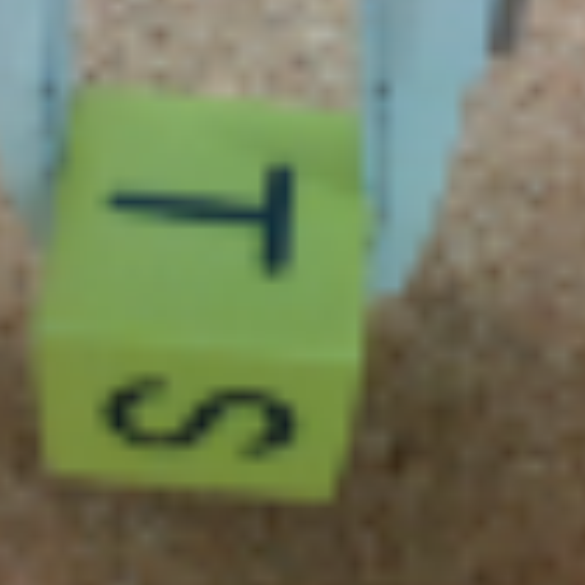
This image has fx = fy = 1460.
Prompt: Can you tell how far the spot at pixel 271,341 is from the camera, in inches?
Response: 6.5 inches

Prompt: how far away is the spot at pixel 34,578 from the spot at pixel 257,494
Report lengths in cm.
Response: 2.9 centimeters

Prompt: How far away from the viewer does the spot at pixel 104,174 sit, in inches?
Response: 6.8 inches

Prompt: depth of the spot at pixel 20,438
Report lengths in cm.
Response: 18.7 centimeters

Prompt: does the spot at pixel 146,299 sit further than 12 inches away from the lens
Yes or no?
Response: No

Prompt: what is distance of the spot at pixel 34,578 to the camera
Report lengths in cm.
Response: 17.8 centimeters

